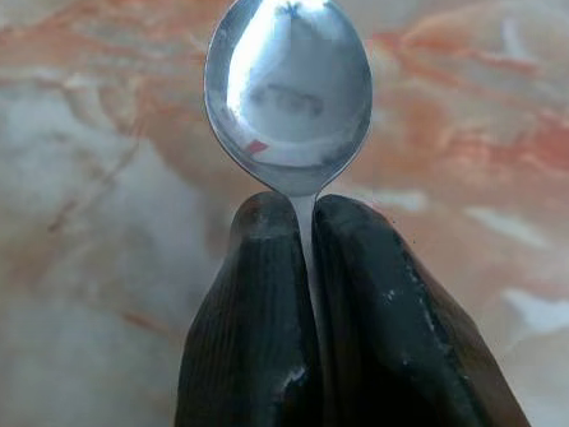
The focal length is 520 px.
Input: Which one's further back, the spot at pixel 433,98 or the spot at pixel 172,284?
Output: the spot at pixel 433,98
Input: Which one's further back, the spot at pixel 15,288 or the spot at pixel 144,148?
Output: the spot at pixel 144,148
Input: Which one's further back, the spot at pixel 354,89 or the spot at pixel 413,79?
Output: the spot at pixel 413,79
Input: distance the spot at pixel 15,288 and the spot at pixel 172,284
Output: 0.039 m
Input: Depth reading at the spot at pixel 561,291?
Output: 0.129 m
